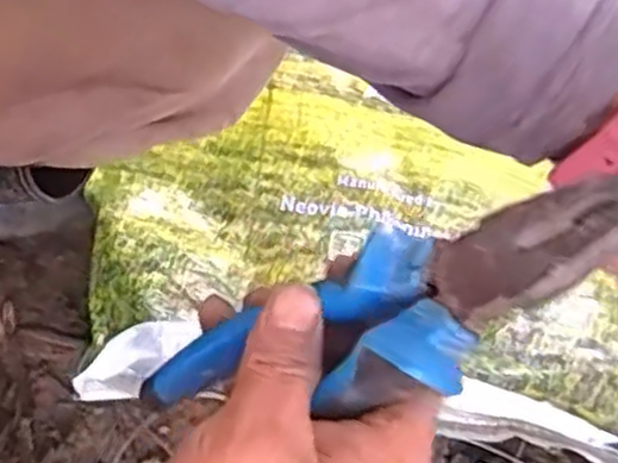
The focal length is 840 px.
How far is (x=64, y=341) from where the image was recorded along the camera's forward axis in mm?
641

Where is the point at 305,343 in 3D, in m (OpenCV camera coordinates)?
(-0.002, 0.035, 0.267)

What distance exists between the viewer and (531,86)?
0.976 feet

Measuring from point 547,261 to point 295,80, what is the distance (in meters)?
0.440

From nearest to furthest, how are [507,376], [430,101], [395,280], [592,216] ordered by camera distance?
1. [592,216]
2. [395,280]
3. [430,101]
4. [507,376]

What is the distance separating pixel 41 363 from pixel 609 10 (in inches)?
19.29

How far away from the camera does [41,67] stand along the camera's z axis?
14.37 inches

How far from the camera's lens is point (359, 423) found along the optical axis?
0.840 ft

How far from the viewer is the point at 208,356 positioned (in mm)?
308

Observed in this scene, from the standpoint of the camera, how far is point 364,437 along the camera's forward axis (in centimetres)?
25.3

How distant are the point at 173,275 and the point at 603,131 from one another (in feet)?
1.095

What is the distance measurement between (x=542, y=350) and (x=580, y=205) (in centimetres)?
36.5

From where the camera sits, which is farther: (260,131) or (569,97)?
(260,131)

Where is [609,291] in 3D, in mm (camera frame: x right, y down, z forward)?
(212, 42, 637)

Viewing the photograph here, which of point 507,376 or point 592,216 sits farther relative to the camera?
point 507,376

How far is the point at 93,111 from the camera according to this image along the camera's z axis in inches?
15.49

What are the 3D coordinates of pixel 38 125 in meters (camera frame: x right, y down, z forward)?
(-0.130, -0.051, 0.392)

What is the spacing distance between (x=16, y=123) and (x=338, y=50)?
0.163m

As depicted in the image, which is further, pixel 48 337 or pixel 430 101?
pixel 48 337

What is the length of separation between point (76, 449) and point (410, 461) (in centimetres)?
41.6

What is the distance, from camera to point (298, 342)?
0.873 ft

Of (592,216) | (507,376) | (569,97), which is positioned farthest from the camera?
(507,376)

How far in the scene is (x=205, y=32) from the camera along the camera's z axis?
37.5 centimetres
